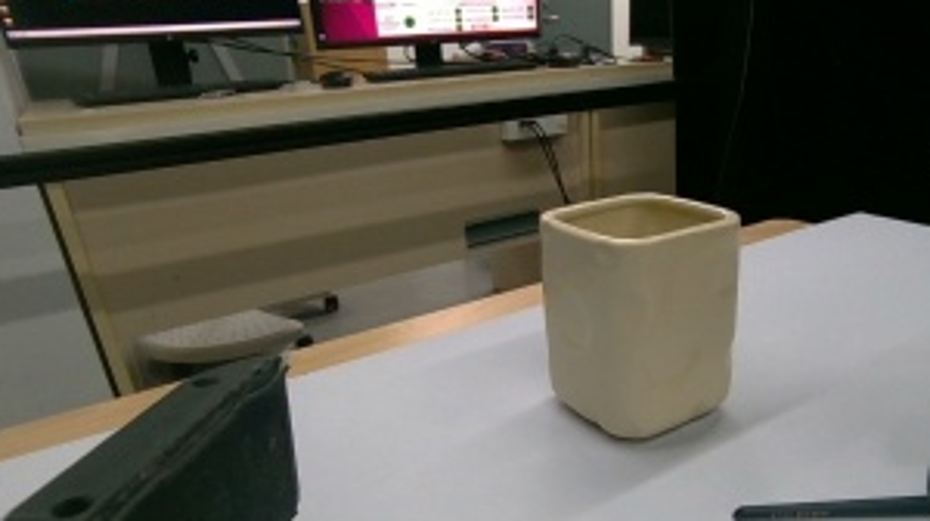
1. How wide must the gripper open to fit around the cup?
I'd say 94 mm.
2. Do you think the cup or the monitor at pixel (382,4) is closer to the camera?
The cup is closer to the camera.
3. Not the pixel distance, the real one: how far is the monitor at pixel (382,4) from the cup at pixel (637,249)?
That's roughly 1663 mm.
